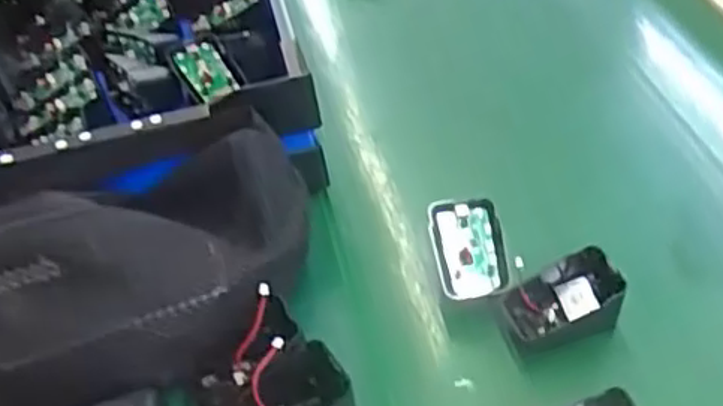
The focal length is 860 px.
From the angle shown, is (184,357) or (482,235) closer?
(184,357)

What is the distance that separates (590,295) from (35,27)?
556 mm

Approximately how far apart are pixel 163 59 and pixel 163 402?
0.317 meters

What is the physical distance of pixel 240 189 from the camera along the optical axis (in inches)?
21.57

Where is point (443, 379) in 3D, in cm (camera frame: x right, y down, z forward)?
(4.8, 10.3, 49.1)

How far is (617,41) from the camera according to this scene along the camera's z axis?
3.890 feet

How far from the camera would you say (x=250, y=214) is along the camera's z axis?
21.37 inches

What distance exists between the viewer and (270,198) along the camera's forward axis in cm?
53.5

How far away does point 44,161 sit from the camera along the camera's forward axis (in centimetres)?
56.0

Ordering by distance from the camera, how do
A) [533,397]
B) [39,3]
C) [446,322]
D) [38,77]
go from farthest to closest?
1. [39,3]
2. [38,77]
3. [446,322]
4. [533,397]

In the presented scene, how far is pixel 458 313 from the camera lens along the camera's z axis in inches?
20.71

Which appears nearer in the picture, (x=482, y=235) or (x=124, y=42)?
(x=482, y=235)

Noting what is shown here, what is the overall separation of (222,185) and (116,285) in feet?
0.318

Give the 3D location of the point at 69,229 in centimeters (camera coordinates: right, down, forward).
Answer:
(-16.4, 1.6, 50.9)

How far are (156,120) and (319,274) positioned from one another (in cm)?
14.4

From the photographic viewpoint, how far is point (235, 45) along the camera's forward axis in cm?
70.4

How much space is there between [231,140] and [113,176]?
0.275ft

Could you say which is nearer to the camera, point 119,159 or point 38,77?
point 119,159

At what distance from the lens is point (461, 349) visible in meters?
0.505

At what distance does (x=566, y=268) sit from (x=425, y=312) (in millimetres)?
91

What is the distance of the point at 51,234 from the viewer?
50.7 centimetres

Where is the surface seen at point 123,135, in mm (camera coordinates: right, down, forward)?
(-147, -41, 562)

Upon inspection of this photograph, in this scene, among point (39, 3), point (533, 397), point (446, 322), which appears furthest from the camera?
point (39, 3)
